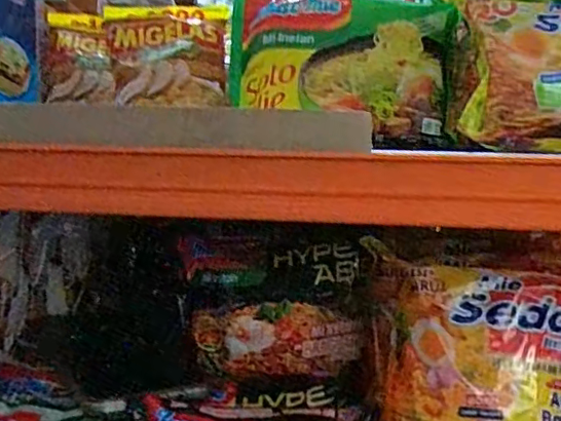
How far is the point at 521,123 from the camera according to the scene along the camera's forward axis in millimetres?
308

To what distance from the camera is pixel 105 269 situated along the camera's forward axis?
54.6cm

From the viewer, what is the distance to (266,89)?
1.234 ft

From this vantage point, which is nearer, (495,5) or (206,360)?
(495,5)

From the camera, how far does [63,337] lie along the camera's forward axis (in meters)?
0.509

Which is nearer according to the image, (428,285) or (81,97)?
(428,285)

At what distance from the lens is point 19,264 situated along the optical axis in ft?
1.466

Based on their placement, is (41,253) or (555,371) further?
(41,253)

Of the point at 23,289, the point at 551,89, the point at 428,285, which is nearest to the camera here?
the point at 551,89

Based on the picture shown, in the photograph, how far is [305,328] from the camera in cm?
39.8

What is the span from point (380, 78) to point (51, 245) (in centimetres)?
29.3

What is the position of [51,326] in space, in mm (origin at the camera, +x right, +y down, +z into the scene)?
(-187, 94, 494)

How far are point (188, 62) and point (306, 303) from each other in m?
0.185

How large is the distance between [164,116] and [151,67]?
0.046 metres

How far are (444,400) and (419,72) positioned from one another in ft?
0.623

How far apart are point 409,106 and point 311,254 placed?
0.382ft

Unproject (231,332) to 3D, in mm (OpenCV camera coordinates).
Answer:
(-32, 80, 398)

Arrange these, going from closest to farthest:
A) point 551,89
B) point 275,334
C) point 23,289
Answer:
1. point 551,89
2. point 275,334
3. point 23,289

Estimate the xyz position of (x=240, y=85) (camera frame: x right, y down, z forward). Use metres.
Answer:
(-0.025, -0.081, 0.390)

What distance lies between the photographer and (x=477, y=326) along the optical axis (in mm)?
335

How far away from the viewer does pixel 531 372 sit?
12.96 inches

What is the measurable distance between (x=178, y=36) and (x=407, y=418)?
293 millimetres

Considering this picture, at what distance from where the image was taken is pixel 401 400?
337mm
